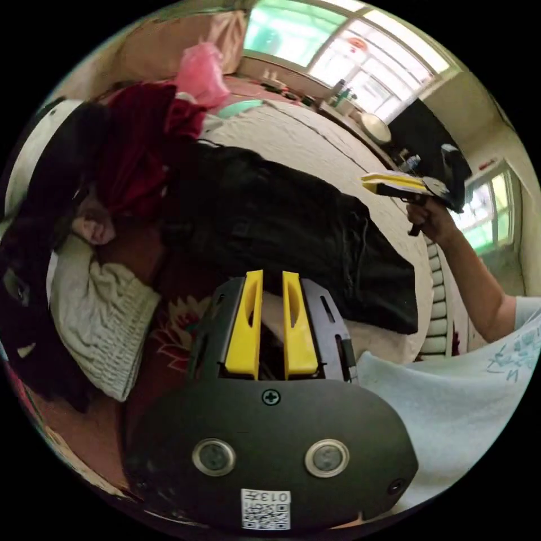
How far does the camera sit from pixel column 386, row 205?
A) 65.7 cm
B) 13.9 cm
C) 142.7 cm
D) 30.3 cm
A
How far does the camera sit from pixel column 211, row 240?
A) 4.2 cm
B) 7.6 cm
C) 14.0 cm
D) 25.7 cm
D
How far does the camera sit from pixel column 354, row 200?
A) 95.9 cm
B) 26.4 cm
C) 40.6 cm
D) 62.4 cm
C
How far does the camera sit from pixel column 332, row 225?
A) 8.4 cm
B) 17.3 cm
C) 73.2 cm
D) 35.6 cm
D
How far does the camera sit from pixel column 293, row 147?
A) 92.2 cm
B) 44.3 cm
B
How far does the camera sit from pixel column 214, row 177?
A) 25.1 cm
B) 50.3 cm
A
